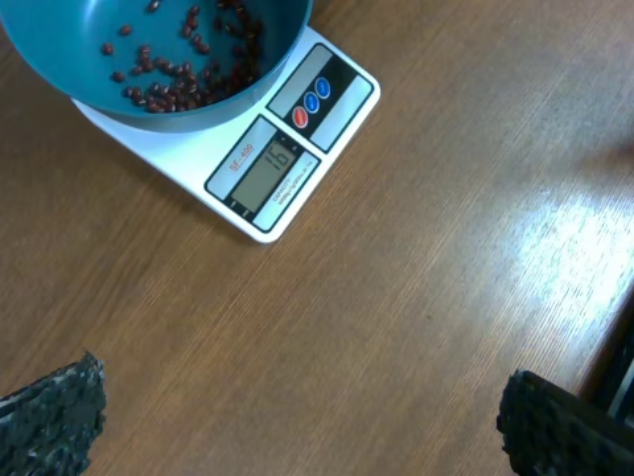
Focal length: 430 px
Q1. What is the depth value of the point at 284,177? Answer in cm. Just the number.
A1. 30.6

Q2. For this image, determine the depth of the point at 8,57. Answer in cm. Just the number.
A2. 31.6

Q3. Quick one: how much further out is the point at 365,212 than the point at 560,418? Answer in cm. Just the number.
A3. 24.7

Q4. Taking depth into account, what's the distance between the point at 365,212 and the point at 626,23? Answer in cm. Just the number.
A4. 30.2

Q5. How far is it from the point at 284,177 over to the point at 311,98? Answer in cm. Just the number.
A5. 6.3

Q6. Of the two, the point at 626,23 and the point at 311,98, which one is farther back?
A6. point at 626,23

